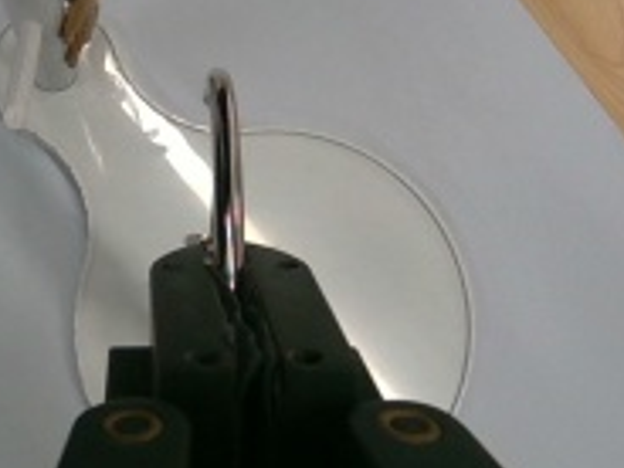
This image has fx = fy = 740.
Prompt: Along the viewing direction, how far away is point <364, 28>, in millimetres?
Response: 348 millimetres from the camera.

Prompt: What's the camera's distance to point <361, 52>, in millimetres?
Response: Point <361, 52> sits about 347 millimetres away.

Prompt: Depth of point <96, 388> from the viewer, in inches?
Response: Close to 11.5 inches.

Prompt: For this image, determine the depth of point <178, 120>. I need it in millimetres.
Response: About 318 millimetres.

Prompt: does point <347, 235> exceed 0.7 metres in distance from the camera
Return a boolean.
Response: false

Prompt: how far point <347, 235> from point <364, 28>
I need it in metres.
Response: The distance is about 0.096 metres.

